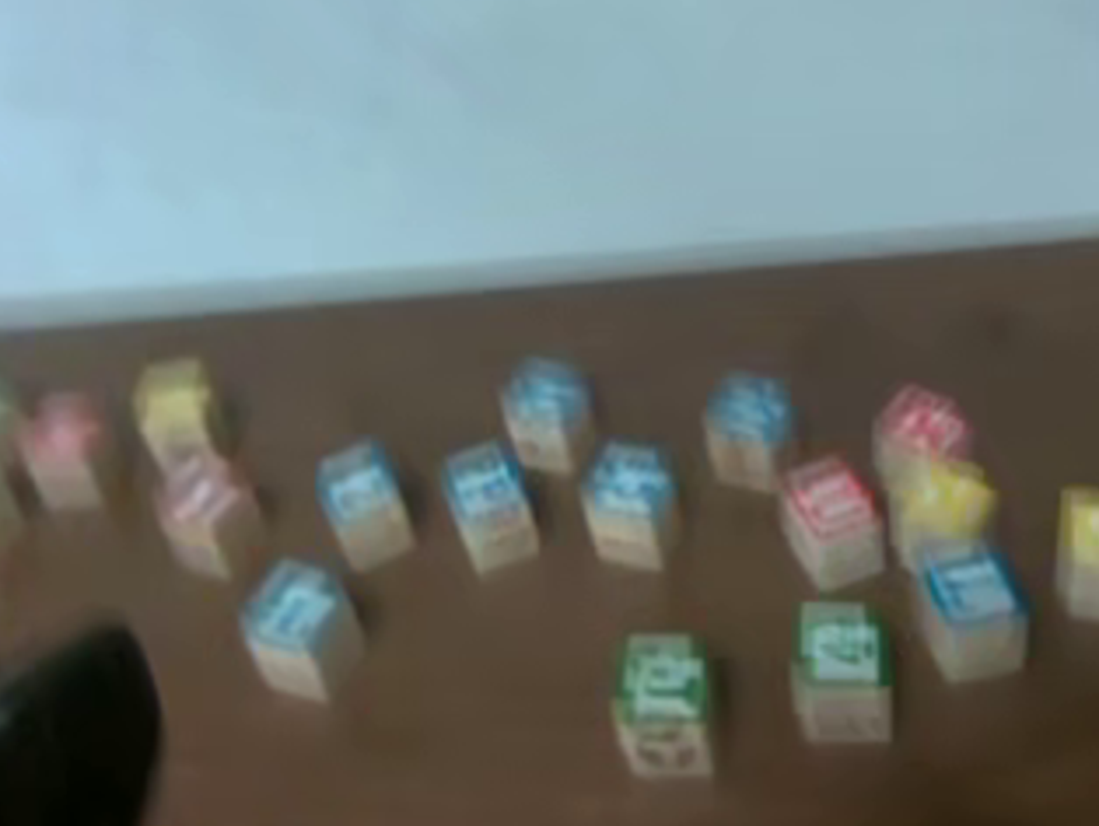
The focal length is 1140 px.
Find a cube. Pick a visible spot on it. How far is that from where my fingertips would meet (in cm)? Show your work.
Where the fingertips would meet: at (692, 691), depth: about 9.5 cm
Cube: at (663, 698), depth: about 39.0 cm
Forward = object depth - fingertip depth = 39.0 - 9.5 = 29.5 cm
Right of the fingertips: about -1.1 cm
Down from the fingertips: about 11.1 cm
Total distance = sqrt(forward^2 + right^2 + down^2) = sqrt(29.5^2 + (-1.1)^2 + 11.1^2) = 31.5 cm
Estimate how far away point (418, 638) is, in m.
0.461
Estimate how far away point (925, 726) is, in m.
0.403
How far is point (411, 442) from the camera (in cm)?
56.4
